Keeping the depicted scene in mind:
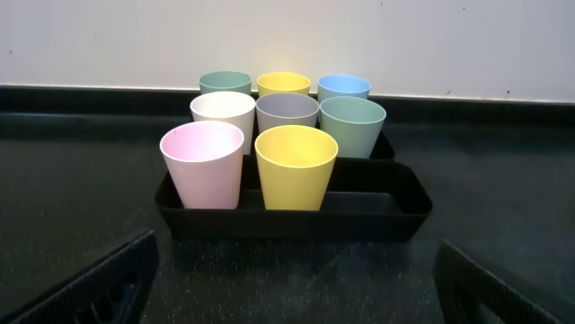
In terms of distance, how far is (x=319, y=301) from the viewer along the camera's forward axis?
0.230 m

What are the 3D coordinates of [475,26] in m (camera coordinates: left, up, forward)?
(-0.287, 0.200, 0.425)

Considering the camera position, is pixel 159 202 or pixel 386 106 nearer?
pixel 159 202

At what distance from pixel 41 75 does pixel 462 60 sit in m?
0.658

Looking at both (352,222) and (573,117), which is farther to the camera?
(573,117)

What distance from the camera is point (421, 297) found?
236 mm

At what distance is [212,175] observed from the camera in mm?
255

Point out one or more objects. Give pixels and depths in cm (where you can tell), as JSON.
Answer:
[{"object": "black tray", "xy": [377, 202], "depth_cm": 32.8}, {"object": "pink cup", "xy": [202, 166], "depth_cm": 24.5}, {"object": "yellow cup", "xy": [295, 166]}]

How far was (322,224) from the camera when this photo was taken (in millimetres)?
267

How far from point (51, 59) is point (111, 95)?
98 millimetres

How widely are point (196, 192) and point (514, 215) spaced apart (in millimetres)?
344

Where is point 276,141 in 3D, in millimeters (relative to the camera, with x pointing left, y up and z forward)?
(5, 21, 296)

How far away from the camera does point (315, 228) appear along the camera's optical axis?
270mm

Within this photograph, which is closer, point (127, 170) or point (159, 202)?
point (159, 202)

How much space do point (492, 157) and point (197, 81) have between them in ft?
1.513

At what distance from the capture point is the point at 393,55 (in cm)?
44.3

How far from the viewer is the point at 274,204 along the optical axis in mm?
275

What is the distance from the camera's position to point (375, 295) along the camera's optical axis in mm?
236
